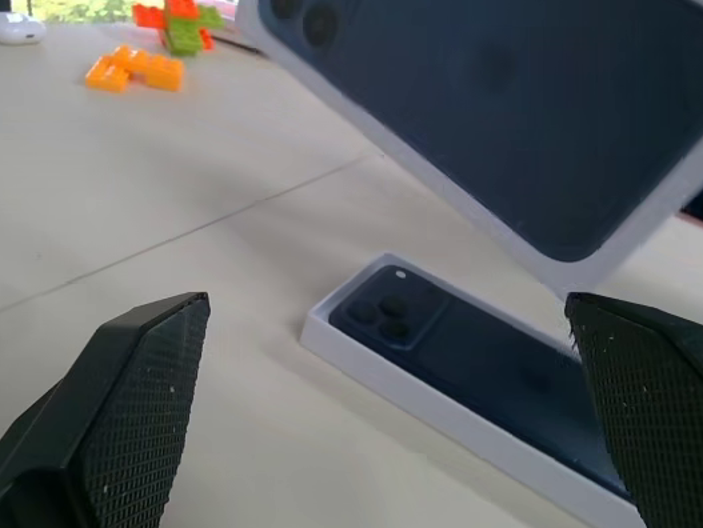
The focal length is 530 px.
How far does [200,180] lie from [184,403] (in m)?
0.28

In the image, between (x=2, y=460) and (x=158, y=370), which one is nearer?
(x=2, y=460)

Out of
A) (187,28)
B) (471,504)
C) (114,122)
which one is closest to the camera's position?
(471,504)

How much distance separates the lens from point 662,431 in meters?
0.07

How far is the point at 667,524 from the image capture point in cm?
7.1

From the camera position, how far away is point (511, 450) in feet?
0.71

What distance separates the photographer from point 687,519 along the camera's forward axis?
6.7cm

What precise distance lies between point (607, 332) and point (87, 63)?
508 mm

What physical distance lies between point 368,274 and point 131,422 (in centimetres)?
22.6

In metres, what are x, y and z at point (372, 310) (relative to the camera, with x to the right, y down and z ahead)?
(0.010, 0.022, 0.256)

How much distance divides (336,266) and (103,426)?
253mm

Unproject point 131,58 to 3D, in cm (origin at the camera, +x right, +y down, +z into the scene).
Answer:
(-19.6, -18.4, 46.3)

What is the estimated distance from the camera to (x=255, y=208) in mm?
341

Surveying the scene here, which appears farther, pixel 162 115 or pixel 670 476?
pixel 162 115

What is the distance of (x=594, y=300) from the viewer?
97mm

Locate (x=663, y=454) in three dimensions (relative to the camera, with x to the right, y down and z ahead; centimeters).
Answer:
(4.3, 2.6, 7.3)

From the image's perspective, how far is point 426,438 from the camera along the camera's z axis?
0.741 ft

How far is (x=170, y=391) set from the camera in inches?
3.18

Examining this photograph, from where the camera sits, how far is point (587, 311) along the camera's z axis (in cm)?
9.6

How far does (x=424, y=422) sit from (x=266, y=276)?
0.372ft

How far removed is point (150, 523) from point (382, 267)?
23.3 cm

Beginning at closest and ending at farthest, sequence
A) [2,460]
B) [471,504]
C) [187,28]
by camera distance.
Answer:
[2,460], [471,504], [187,28]

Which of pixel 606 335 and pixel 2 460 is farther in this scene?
pixel 606 335
